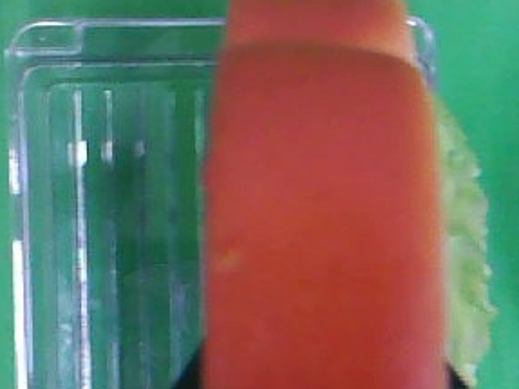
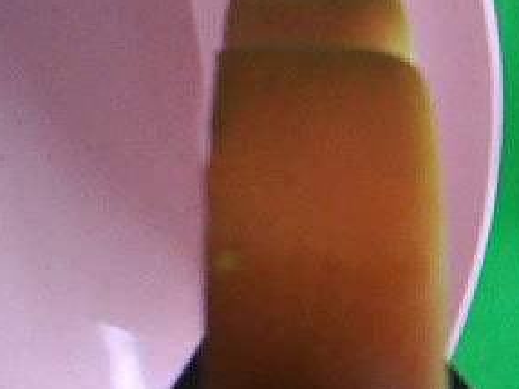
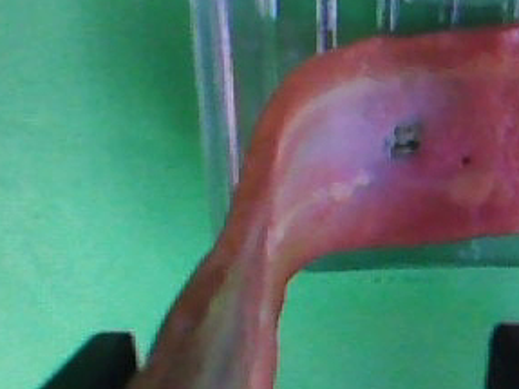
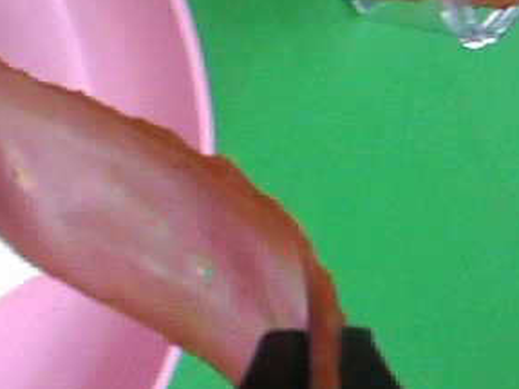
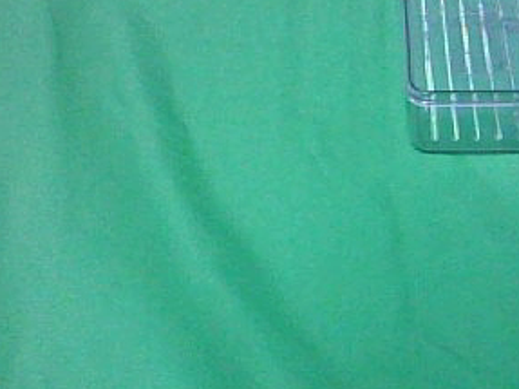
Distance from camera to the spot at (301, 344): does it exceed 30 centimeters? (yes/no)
Yes
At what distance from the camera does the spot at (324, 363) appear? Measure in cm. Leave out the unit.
38.7
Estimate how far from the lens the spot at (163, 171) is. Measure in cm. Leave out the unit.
45.5
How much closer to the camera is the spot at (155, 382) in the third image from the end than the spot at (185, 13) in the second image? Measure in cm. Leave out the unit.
8.7
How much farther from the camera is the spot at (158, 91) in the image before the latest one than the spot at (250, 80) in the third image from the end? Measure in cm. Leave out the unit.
5.1
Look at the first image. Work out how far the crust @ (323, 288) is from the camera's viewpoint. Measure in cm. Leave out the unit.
6.5
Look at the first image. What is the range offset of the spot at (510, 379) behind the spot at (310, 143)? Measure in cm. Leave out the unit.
29.4
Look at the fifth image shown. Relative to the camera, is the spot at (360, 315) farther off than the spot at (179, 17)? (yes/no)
No
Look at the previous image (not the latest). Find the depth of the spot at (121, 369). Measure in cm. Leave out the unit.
21.8
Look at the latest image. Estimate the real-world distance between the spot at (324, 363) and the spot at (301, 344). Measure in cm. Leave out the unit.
1.3
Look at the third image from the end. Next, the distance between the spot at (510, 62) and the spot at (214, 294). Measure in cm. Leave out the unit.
7.9
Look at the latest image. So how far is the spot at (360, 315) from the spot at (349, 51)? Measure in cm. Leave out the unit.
16.8
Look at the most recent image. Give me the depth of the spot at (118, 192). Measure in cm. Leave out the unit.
44.9
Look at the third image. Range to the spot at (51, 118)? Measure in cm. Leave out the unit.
16.9
